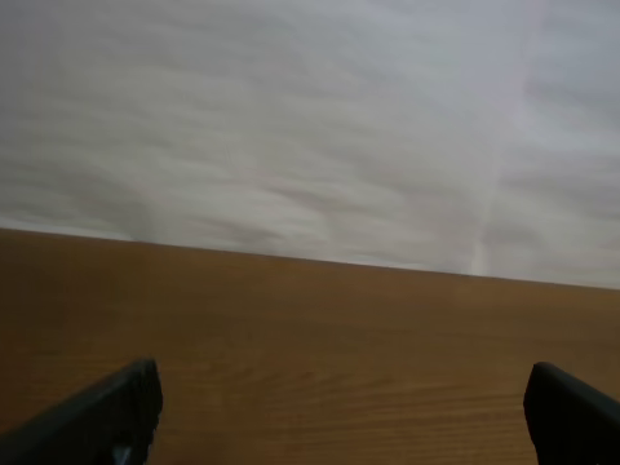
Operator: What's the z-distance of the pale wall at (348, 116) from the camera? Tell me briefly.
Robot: Around 58.7 cm.
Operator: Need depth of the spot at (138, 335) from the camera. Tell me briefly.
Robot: Roughly 47.5 cm from the viewpoint.
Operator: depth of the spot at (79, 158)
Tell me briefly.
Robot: Looks like 62.6 cm.
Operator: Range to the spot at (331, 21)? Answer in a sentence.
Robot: It's about 53.4 cm away.
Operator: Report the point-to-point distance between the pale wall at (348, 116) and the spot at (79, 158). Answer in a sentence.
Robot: They're about 39.2 cm apart.
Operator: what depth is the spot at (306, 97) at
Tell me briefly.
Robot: Maybe 57.7 cm.
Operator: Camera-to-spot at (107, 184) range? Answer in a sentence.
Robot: It's about 64.2 cm away.
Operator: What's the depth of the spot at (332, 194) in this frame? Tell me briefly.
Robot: Around 63.8 cm.
